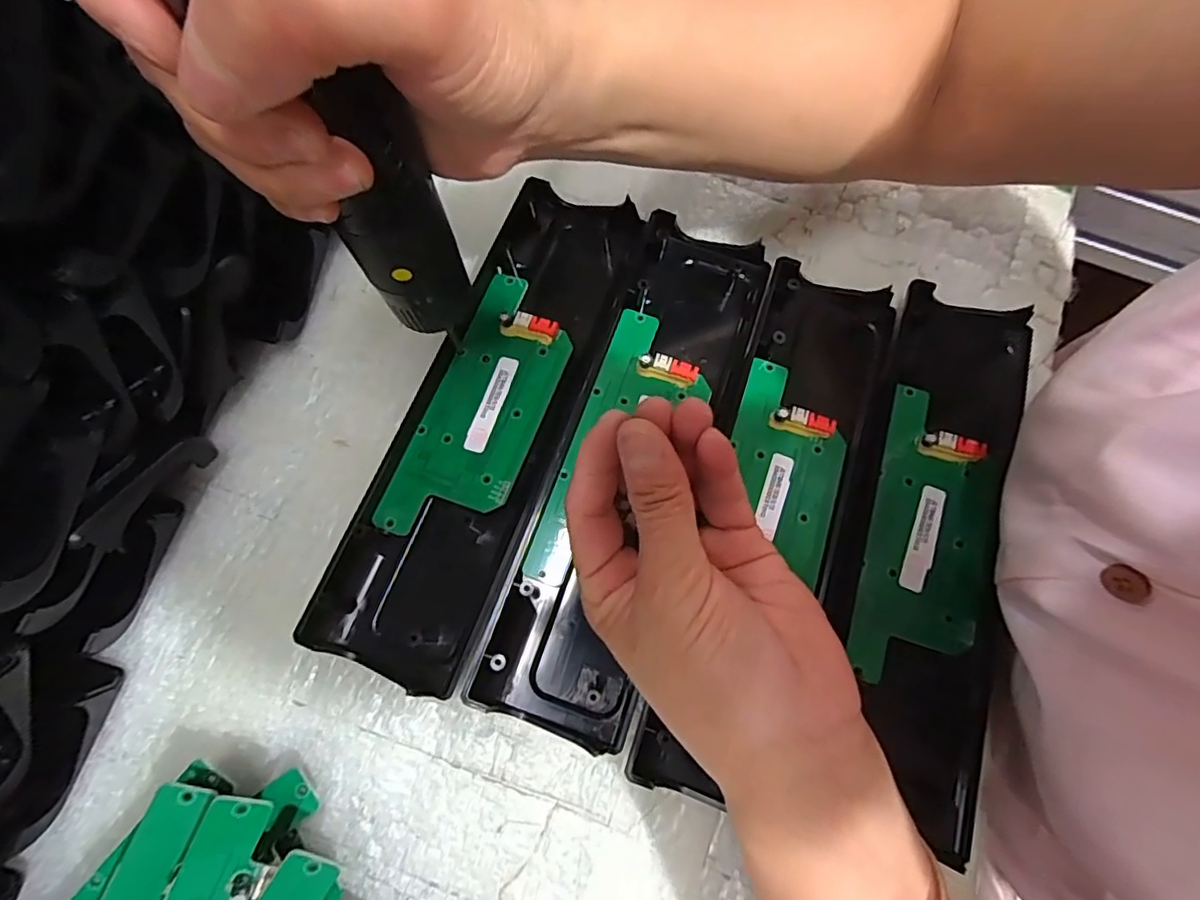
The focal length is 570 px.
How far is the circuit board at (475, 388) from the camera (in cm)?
27.0
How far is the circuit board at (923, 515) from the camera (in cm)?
25.7
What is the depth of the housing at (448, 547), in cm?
27.1
